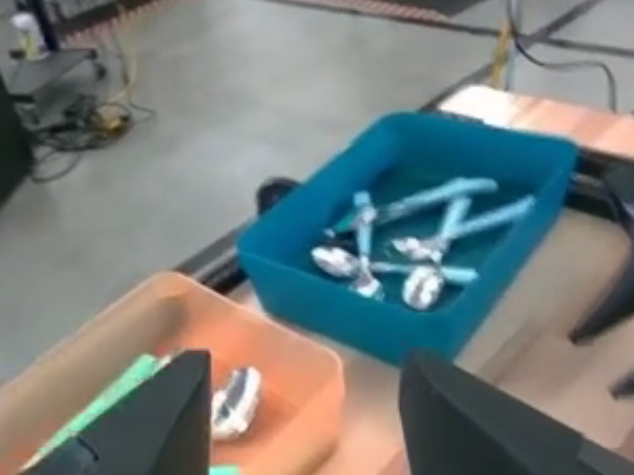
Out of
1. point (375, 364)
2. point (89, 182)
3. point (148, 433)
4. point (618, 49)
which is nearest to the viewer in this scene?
point (148, 433)

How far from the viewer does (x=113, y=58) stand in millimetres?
3706

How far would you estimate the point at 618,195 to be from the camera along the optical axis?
446mm

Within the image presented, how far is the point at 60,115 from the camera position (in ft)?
10.667

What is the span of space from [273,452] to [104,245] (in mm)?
2046

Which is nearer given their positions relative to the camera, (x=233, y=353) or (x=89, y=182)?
(x=233, y=353)

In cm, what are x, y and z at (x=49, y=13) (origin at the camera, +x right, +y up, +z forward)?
(-146.2, 122.4, 363.2)

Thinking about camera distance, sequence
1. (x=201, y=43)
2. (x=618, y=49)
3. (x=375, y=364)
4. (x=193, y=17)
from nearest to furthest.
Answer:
(x=375, y=364)
(x=618, y=49)
(x=201, y=43)
(x=193, y=17)

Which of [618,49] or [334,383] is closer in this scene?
[334,383]

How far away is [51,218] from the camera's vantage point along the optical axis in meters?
2.512

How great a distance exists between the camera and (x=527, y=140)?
624mm

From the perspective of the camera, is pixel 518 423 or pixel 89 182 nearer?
pixel 518 423

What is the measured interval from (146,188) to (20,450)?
2.208 metres

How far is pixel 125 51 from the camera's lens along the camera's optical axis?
12.693ft

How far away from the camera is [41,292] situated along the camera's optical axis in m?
2.136

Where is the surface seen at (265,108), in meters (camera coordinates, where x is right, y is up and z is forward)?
(-0.235, 0.564, 3.019)

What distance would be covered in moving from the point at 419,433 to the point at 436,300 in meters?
0.470

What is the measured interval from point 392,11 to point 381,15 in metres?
0.073

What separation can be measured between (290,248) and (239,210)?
1809 mm

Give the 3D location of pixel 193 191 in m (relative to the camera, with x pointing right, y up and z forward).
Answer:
(-0.467, 0.173, 2.537)

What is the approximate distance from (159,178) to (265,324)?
227.9cm

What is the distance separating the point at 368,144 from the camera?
0.672m

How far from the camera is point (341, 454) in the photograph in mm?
449
